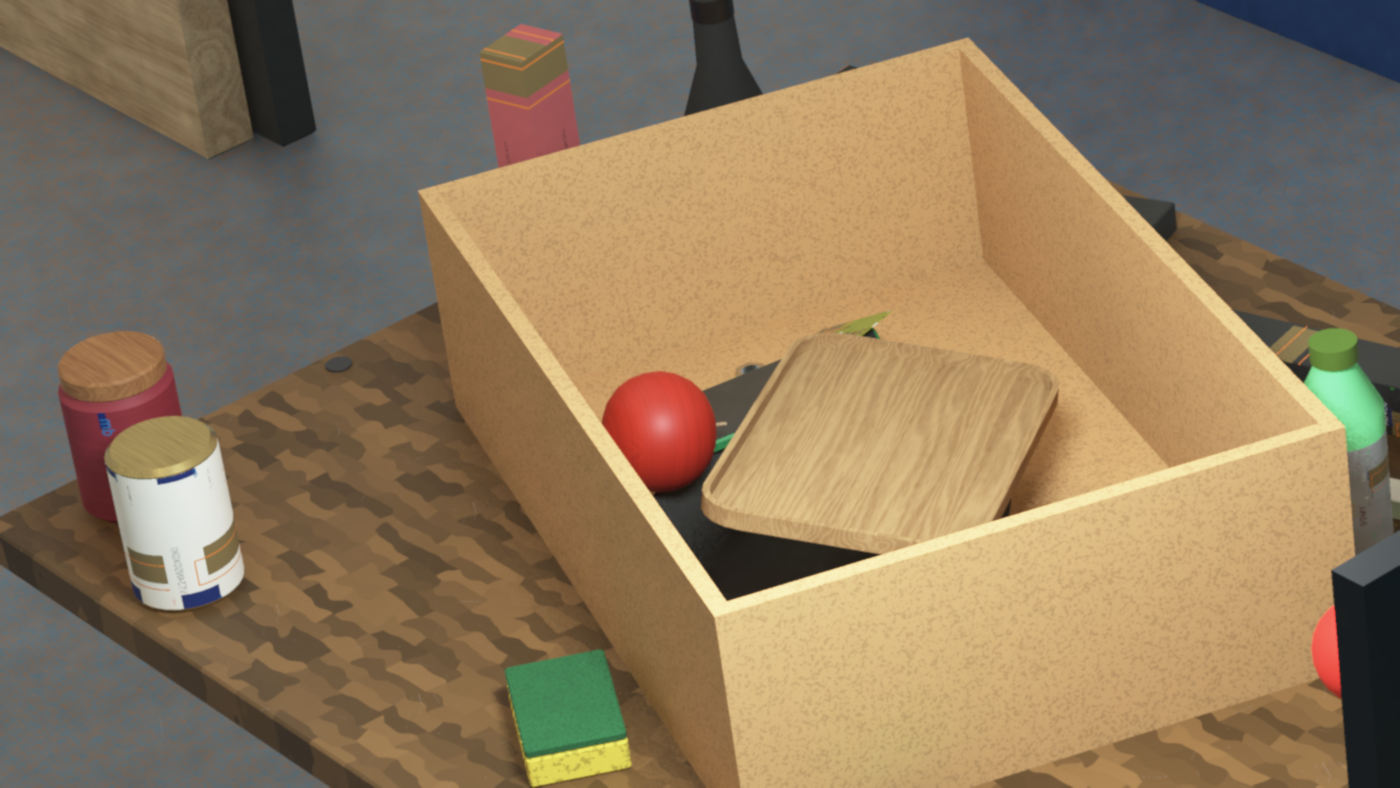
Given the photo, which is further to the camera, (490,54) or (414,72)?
(414,72)

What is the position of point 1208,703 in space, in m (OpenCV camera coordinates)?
(0.307, 0.187, 3.171)

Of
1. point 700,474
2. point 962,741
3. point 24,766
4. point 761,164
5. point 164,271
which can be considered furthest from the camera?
point 164,271

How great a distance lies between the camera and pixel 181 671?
3.39 metres

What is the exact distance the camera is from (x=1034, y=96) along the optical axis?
559.0cm

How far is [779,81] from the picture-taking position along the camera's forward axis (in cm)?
569.7

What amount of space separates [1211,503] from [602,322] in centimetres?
63.1

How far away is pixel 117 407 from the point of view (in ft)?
11.41

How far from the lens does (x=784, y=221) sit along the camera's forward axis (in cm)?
361.6

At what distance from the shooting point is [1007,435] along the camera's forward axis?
3.32 metres

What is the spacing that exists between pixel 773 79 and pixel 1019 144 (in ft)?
7.17

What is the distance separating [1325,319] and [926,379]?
326 millimetres

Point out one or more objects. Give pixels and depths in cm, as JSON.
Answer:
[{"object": "coin", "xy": [338, 364], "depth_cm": 367.6}, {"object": "sponge", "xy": [567, 718], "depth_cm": 320.8}]

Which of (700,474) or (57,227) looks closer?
(700,474)

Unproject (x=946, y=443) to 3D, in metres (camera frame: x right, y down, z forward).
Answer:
(0.155, 0.031, 3.308)

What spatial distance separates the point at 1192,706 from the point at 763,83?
8.510 feet

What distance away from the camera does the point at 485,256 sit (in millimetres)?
3549

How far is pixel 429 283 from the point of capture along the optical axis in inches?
212.84
